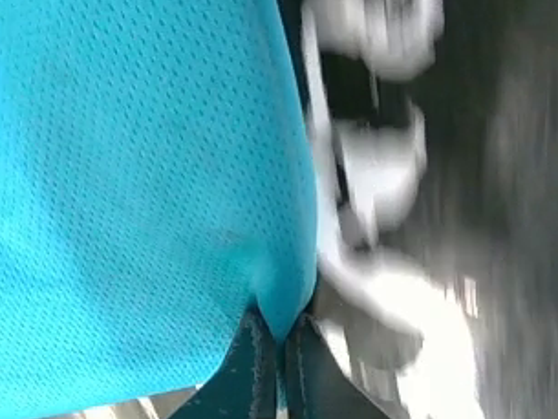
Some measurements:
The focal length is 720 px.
From the viewpoint of this photo, the surface at <515, 282> is 14.0 centimeters away.
The camera is separated from the surface at <368, 37> by 11.6 centimeters.
The z-distance from the camera to the surface at <15, 42> is 12.2 centimeters.
The distance from the camera to the surface at <509, 182> comes out to 12.7 centimeters.
distance from the surface at <368, 37> to the surface at <544, 376> is roughly 8.5 centimeters
Measured from the camera, the farther of the surface at <308, 97> and the surface at <544, 376> is the surface at <544, 376>.
